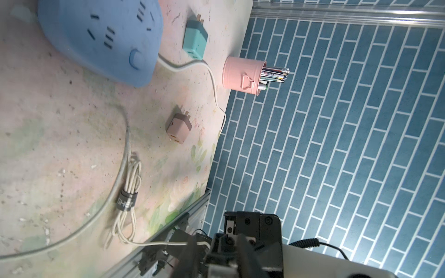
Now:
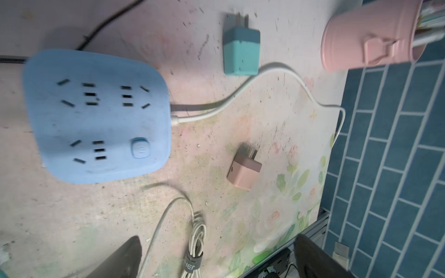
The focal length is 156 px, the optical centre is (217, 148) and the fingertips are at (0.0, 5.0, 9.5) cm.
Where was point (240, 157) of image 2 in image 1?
[179, 116]
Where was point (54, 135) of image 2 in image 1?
out of view
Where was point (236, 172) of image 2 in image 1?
[176, 126]
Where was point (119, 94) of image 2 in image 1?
[137, 5]
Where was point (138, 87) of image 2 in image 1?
[149, 11]
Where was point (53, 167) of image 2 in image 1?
[68, 23]
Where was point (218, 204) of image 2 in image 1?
[156, 152]
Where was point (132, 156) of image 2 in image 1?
[129, 62]
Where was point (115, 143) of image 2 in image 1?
[121, 41]
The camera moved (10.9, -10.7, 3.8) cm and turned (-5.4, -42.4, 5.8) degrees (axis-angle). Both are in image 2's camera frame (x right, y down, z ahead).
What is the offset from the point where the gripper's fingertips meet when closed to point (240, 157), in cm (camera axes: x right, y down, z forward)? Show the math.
Same point in image 1: (179, 116)
Lens distortion: small
With the camera's turn undone = (179, 116) rotated by (5.4, 42.4, -5.8) degrees = (298, 94)
Disparity in y = 94 - 157 = -63 px
Pixels from centre = 94 - 148 = -54 px
Depth = (focal length · move down - pixels from centre · move ahead) / disparity = (156 · (-10.7) - (-54) · 3.8) / (-63) = (-1669.2 - (-205.2)) / (-63) = -1464 / (-63) = 23.2 cm
Right of the camera = (x - centre x) · depth / focal length = (240 - 217) · 23.2 / 156 = 3.4 cm
Down from the camera = (y - centre y) · depth / focal length = (157 - 148) · 23.2 / 156 = 1.3 cm
Offset = (right, down, depth) - fingertips = (3.4, 1.3, 23.2) - (0.0, 5.0, 9.5) = (3.4, -3.7, 13.7) cm
Between the fingers? no
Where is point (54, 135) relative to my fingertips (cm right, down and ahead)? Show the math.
Same point in image 1: out of view, so can't triangulate
Depth by eye ≈ 11.3 cm
Right of the camera = (x - centre x) · depth / focal length = (54 - 217) · 11.3 / 156 = -11.8 cm
Down from the camera = (y - centre y) · depth / focal length = (135 - 148) · 11.3 / 156 = -0.9 cm
Offset = (right, down, depth) - fingertips = (-11.8, -0.9, 11.3) - (0.0, 5.0, 9.5) = (-11.8, -5.9, 1.8) cm
Between the fingers? no
